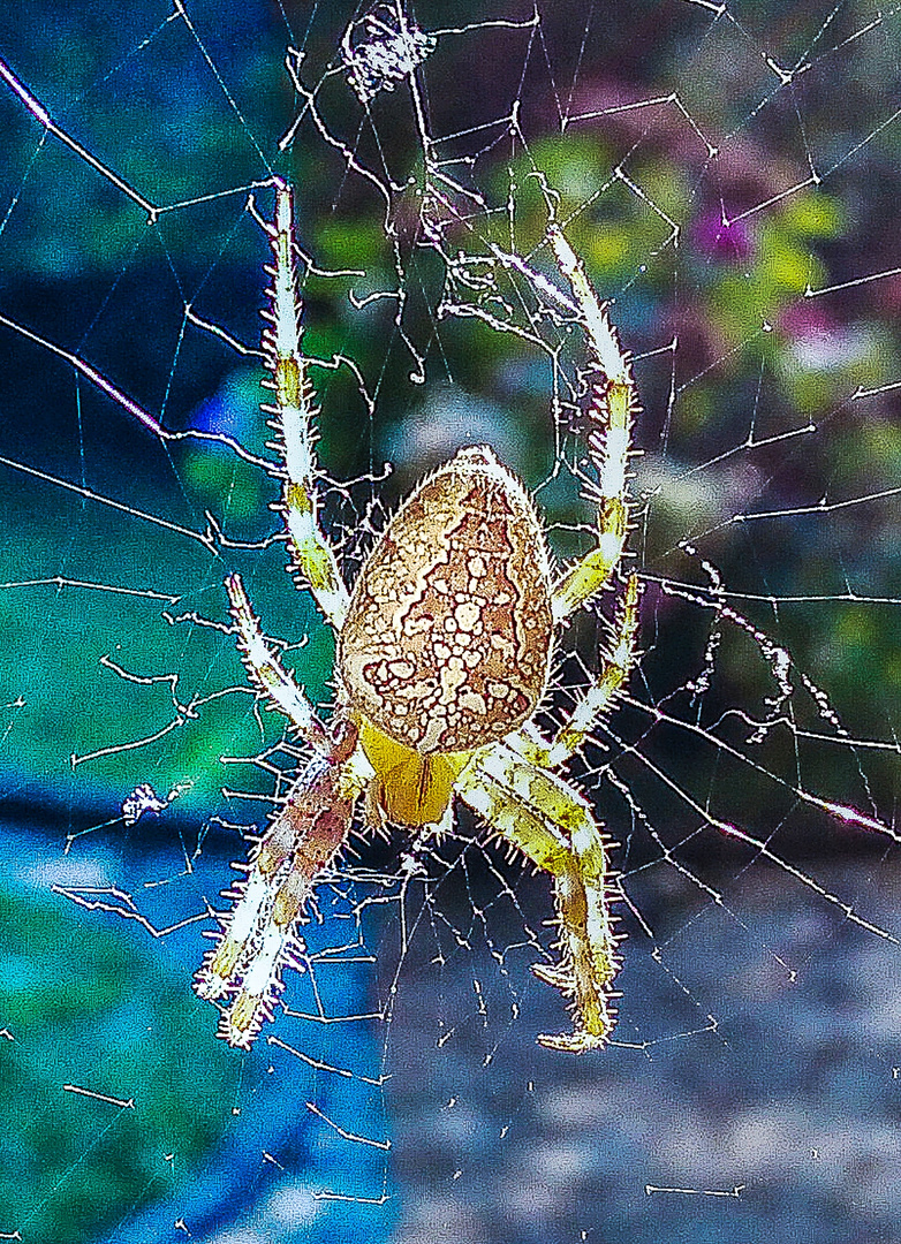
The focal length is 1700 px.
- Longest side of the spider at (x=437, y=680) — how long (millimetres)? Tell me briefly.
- The actual length of the spider at (x=437, y=680) is close to 29 millimetres.
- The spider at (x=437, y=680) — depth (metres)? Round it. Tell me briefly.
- The spider at (x=437, y=680) lies at roughly 0.05 metres from the camera.
